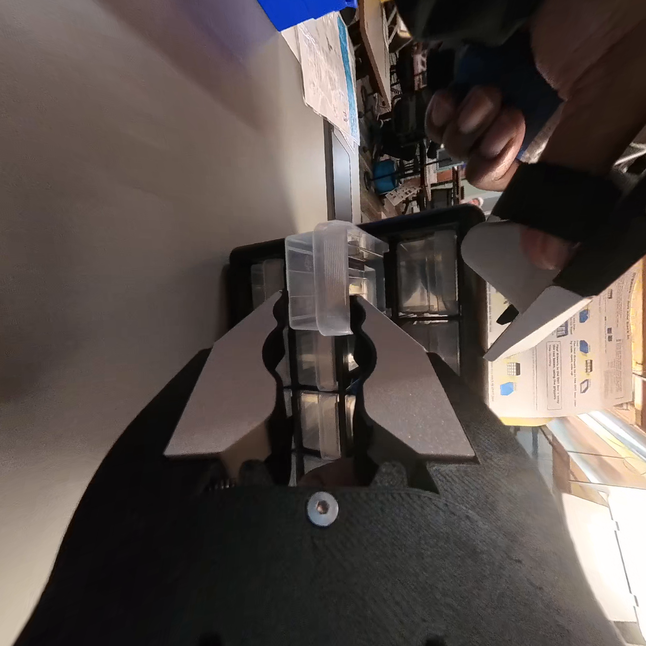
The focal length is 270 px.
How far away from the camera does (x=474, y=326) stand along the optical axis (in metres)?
0.172

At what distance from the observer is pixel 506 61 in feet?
0.372

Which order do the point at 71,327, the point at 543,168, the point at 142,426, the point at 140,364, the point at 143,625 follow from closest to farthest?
the point at 143,625, the point at 142,426, the point at 543,168, the point at 71,327, the point at 140,364

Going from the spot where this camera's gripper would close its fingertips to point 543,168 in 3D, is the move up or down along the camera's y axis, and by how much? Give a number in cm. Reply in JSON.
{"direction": "up", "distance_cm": 4.5}

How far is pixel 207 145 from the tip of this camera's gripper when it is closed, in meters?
0.201

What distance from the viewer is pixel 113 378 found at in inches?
6.83

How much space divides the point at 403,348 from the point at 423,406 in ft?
0.086

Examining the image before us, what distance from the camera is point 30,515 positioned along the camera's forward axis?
0.138 meters

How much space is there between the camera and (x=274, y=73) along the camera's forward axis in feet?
1.127

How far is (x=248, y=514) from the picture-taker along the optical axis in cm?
4.9

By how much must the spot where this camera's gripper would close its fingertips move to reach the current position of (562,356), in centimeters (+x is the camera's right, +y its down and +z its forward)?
(44.8, 7.8, 35.3)

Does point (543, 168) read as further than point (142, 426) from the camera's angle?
Yes

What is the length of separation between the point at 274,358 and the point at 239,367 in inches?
0.75

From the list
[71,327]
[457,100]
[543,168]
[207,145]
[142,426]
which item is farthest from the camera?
[207,145]

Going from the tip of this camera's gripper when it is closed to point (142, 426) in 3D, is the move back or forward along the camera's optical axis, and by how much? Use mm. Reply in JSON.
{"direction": "back", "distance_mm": 85}

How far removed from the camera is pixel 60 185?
15.2cm

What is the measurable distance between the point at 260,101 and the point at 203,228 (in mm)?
192

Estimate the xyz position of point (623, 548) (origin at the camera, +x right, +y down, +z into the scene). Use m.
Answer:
(0.523, 0.391, 0.471)

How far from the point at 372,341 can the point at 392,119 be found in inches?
169.14

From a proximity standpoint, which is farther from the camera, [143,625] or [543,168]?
[543,168]

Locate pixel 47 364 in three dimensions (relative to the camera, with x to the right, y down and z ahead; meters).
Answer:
(-0.148, 0.022, 0.146)

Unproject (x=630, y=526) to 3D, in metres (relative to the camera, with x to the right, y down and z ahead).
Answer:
(0.524, 0.346, 0.462)

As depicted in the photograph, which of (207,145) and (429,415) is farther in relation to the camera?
(207,145)

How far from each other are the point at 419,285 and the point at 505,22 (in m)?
0.124

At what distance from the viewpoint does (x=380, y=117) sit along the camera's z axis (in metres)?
3.766

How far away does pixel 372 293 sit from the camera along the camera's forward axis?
195mm

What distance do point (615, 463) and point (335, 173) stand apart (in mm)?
4911
